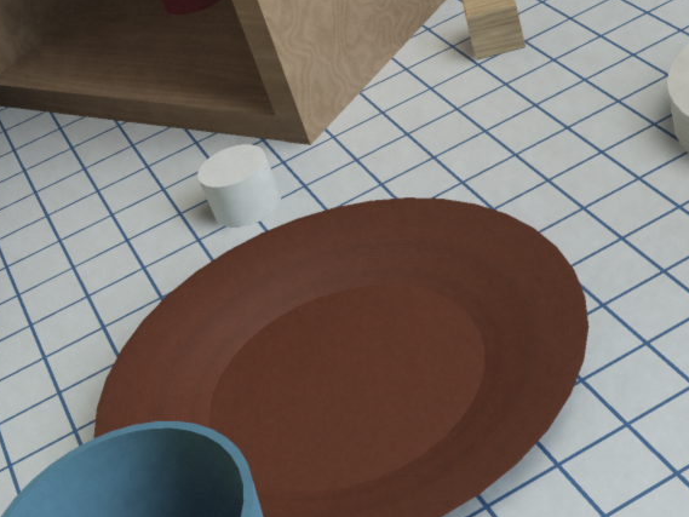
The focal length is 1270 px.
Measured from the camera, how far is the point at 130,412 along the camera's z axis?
0.549 m

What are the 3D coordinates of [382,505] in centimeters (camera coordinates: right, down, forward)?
(1.4, 9.2, 47.1)

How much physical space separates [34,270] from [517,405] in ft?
1.026

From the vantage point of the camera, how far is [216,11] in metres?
0.840

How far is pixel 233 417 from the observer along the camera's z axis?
1.789ft

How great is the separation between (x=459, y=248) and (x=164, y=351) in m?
0.142

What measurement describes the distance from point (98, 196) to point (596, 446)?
1.190 ft

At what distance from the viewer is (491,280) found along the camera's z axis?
1.826 feet

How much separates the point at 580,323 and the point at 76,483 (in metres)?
0.209

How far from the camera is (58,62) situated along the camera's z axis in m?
0.847

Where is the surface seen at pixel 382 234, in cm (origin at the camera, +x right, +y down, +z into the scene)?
(1.8, -1.1, 60.1)

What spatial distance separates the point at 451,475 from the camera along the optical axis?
0.471 meters

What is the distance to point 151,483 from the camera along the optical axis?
0.418 m

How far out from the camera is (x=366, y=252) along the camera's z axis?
599 mm

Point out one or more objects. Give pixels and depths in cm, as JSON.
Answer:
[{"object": "plate", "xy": [363, 363], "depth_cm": 54.7}, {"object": "block", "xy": [493, 21], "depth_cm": 71.4}, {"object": "cap", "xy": [240, 185], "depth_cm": 65.0}]
